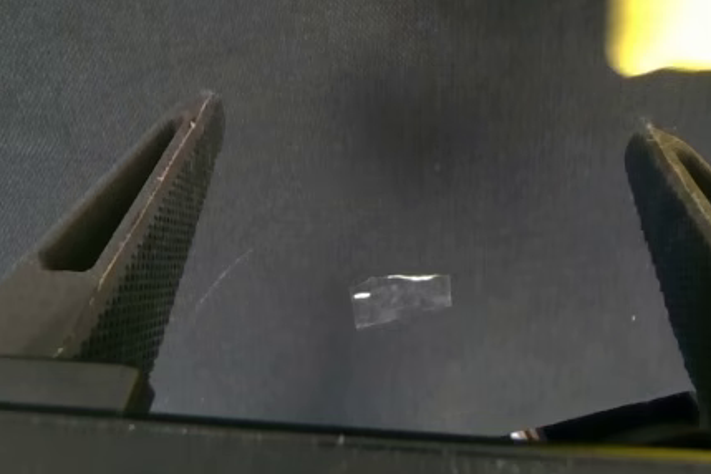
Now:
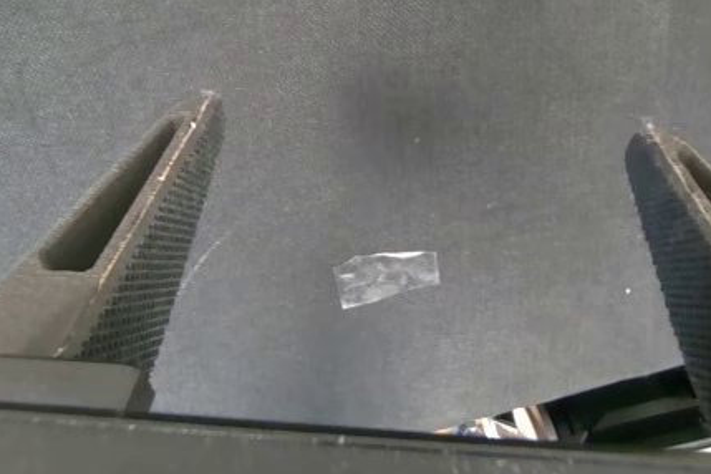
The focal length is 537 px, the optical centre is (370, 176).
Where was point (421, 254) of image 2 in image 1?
[435, 277]
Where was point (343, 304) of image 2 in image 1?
[357, 324]
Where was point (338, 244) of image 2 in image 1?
[355, 265]
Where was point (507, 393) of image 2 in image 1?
[513, 416]
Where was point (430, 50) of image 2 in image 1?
[453, 82]
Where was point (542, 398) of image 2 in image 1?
[546, 421]
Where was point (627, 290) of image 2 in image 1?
[633, 317]
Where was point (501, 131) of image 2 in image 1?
[518, 161]
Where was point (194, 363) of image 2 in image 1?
[207, 379]
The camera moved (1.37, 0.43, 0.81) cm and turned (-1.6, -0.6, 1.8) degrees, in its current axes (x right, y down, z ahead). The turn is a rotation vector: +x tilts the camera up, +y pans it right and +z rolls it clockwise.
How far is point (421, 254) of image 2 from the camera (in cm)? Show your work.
In image 1: (435, 277)
Lens distortion: small
Corrected for the turn = (435, 277) rotated by (1.6, 0.6, -1.8) degrees = (443, 260)
Disparity in x = 443 - 421 = 22 px
Pixels from centre = 443 - 370 = 73 px
Depth = (focal length * move right - pixels from centre * move ahead) / disparity = (537 * 1.37 - 73 * 0.81) / 22 = (735.69 - 59.13) / 22 = 676.56 / 22 = 30.8 cm
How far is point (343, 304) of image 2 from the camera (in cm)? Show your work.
In image 1: (357, 324)
Lens distortion: small
Corrected for the turn = (357, 324) rotated by (1.6, 0.6, -1.8) degrees = (367, 308)
Disparity in x = 367 - 343 = 24 px
Pixels from centre = 367 - 370 = -3 px
Depth = (focal length * move right - pixels from centre * move ahead) / disparity = (537 * 1.37 - (-3) * 0.81) / 24 = (735.69 - (-2.43)) / 24 = 738.12 / 24 = 30.8 cm
